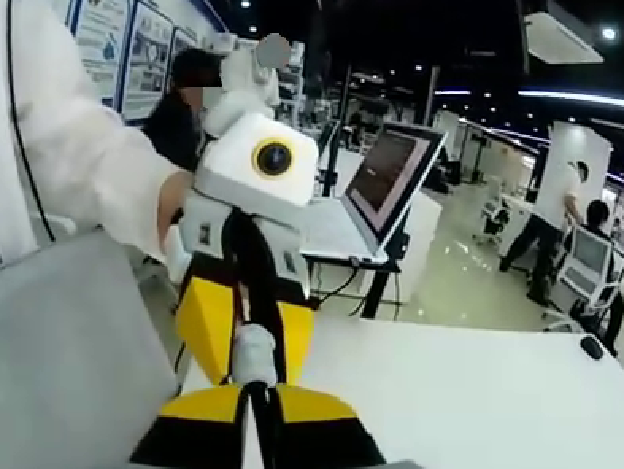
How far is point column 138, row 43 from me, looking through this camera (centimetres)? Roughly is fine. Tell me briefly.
Around 205 cm.
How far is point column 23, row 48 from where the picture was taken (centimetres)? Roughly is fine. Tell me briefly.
I'd say 20 cm.
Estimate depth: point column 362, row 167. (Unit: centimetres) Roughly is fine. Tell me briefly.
I'd say 81 cm.
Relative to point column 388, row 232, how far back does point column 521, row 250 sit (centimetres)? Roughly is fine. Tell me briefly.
My estimate is 263 cm.
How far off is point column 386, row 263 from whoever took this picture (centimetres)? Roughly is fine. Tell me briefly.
Close to 60 cm.
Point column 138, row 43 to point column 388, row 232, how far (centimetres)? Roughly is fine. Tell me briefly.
Estimated: 256 cm.
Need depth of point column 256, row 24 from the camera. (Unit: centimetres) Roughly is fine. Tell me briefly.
The camera is 398 cm from point column 256, row 24.
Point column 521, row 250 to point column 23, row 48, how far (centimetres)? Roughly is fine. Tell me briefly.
Straight line: 400 cm.
